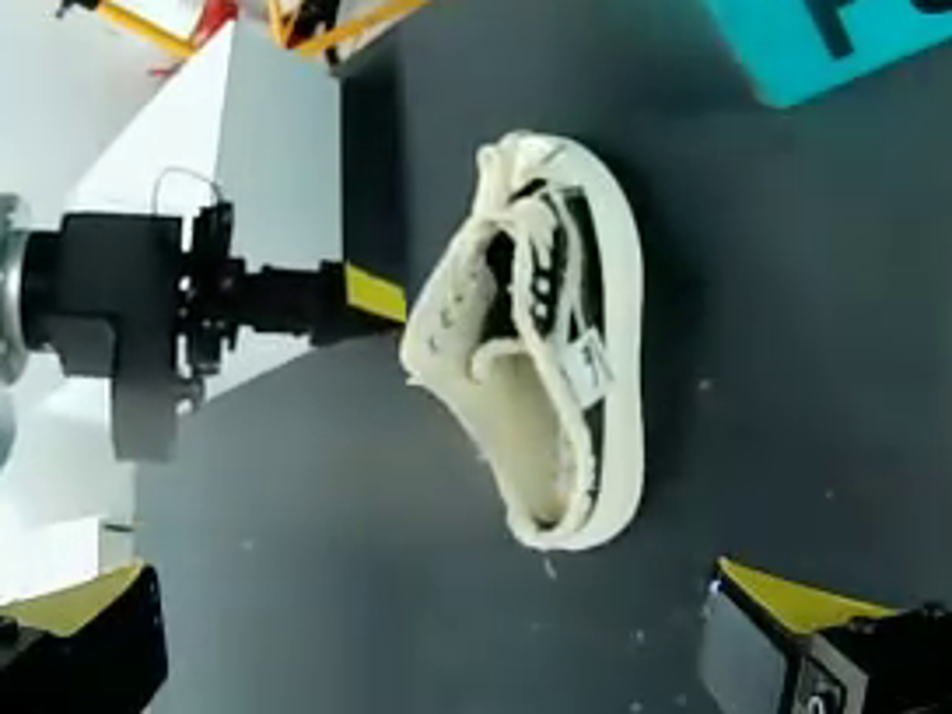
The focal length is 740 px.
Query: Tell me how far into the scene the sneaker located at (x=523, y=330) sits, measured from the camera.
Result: Somewhere near 38.1 centimetres.
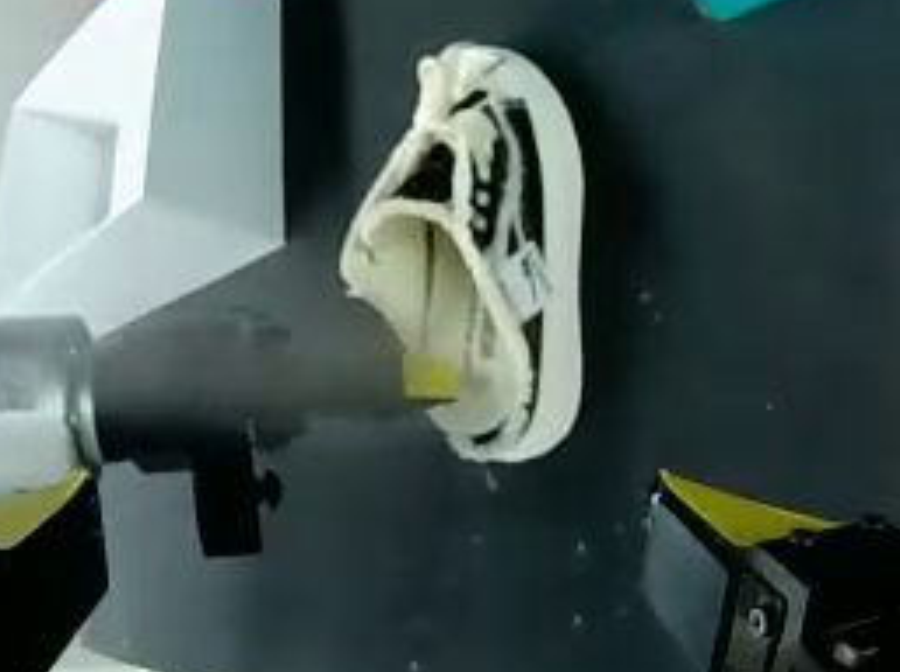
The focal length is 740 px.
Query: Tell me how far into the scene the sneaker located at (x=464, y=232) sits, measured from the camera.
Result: Somewhere near 37.6 centimetres.
